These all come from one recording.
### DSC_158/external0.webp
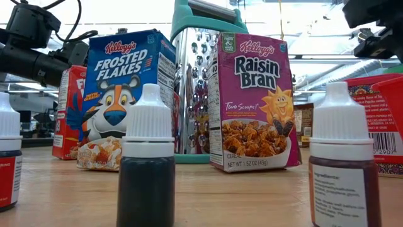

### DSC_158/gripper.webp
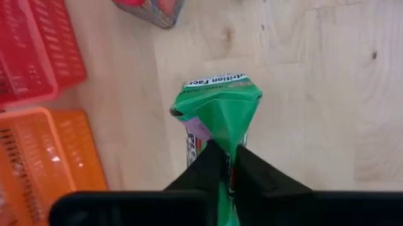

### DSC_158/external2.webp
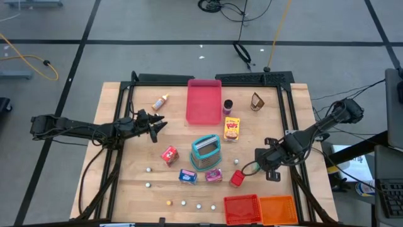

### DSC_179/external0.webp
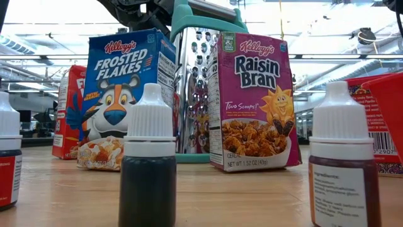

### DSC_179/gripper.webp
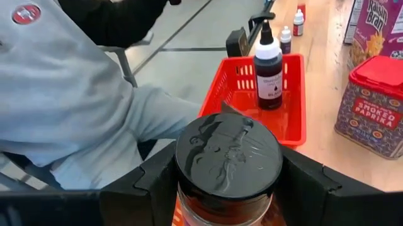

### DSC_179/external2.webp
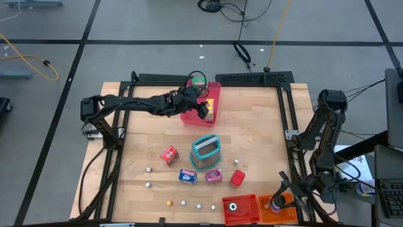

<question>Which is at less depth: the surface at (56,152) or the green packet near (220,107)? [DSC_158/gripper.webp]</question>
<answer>the green packet near (220,107)</answer>
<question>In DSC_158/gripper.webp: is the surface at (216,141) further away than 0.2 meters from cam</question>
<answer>no</answer>
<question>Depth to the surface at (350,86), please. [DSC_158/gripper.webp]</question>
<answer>0.191 meters</answer>
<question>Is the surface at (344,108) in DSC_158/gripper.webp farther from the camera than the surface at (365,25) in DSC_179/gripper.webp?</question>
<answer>no</answer>
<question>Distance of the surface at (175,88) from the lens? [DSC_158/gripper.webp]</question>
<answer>0.207 meters</answer>
